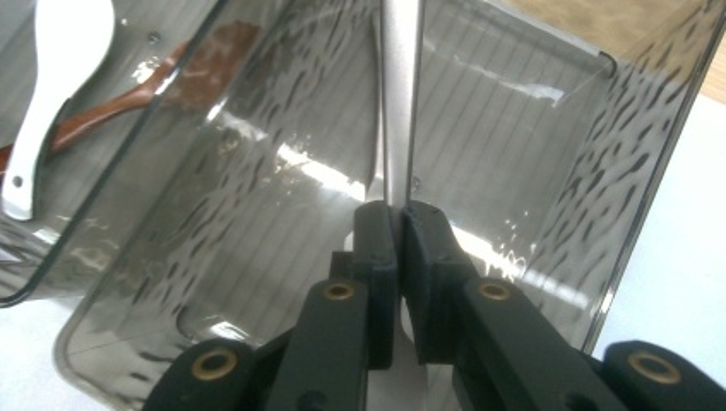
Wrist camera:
Operator: closer to camera: the metal utensil handle located at [399, 95] or the surface at [108, 211]?
Robot: the metal utensil handle located at [399, 95]
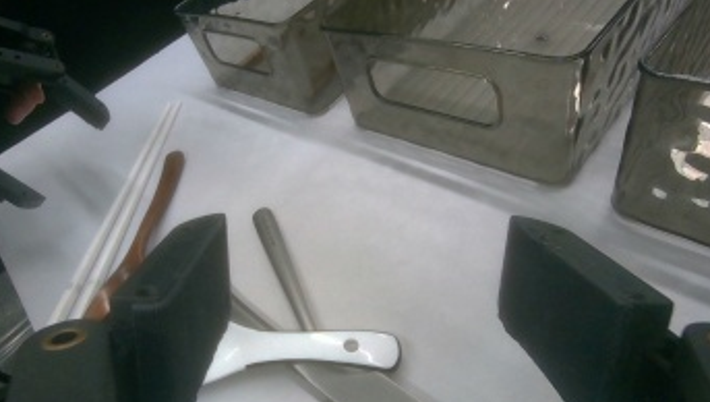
Operator: closer to camera: the surface at [350, 67] or the surface at [323, 94]?
Robot: the surface at [350, 67]
